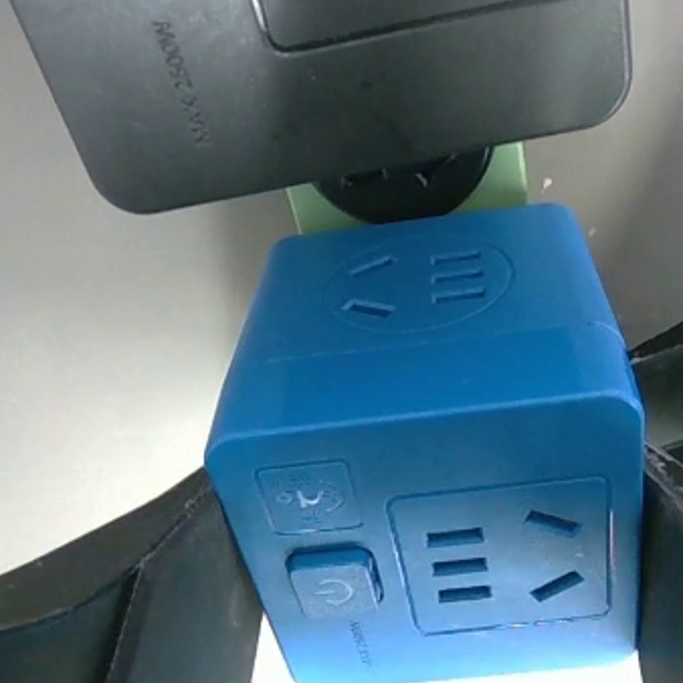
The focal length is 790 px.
Would the blue cube socket at x=427, y=445 make it through a 3 cm-wide passage? Reply YES or NO. NO
For this image, determine the depth of the blue cube socket at x=427, y=445. Its depth is about 10.6 cm.
